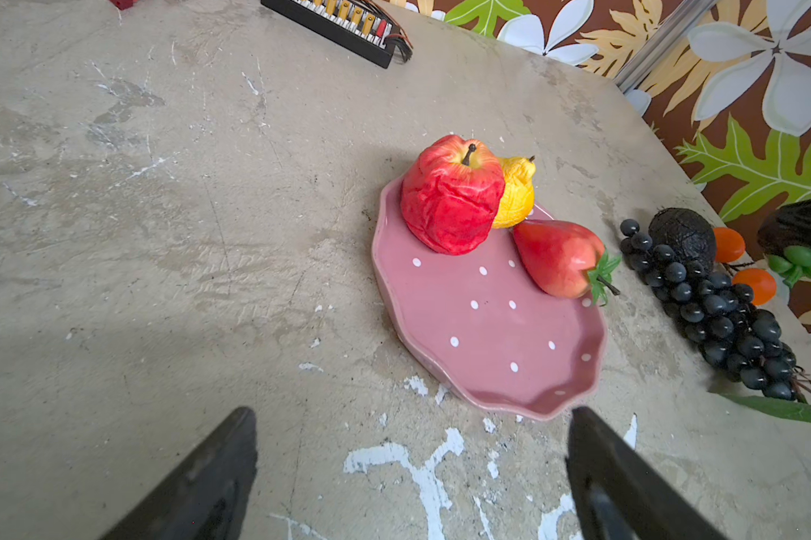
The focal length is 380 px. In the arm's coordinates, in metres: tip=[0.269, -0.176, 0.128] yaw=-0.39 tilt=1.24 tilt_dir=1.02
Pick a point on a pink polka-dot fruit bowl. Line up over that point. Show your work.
Pink polka-dot fruit bowl: pixel (507, 342)
Where the gripper would land: (301, 500)
Error right in the picture ~ 0.124 m
Error up in the picture ~ 0.091 m
Picture right, in the arm's axes = (cos(yaw), sin(yaw)) = (cos(-0.39), sin(-0.39)) = (0.925, -0.380)
Picture up, in the arm's axes = (-sin(yaw), cos(yaw)) = (0.380, 0.925)
Move = error right * picture right + error up * picture up = 0.124 * (0.925, -0.380) + 0.091 * (0.380, 0.925) = (0.149, 0.037) m
New position = tip + move = (0.269, -0.176) + (0.149, 0.037) = (0.418, -0.139) m
Length of the move = sqrt(0.149**2 + 0.037**2) = 0.154 m
Lined up before the move (within 0.02 m)? 0.154 >= 0.02, so no
